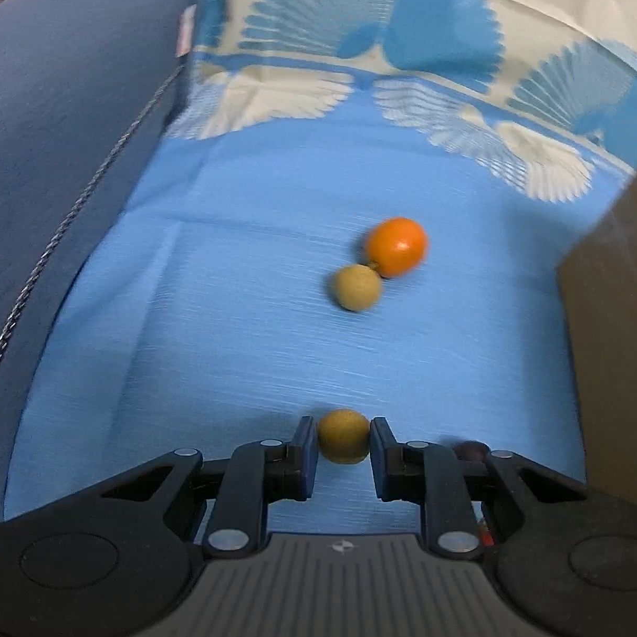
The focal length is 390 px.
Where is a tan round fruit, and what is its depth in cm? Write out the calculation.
Pixel: (344, 444)
Edge pixels: (343, 408), (343, 464)
Size in pixels = 464 - 408 = 56 px
True size ≈ 2.2 cm
Distance = focal length × true size / size in pixels = 390 × 2.2 / 56 = 15.3 cm
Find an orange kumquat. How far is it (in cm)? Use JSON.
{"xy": [396, 245], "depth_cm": 23.0}
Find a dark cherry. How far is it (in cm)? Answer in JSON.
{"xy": [468, 449], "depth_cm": 18.9}
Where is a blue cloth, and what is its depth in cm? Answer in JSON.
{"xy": [230, 348], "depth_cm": 20.8}
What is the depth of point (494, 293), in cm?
26.2
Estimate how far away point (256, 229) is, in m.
0.25
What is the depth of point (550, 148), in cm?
37.1
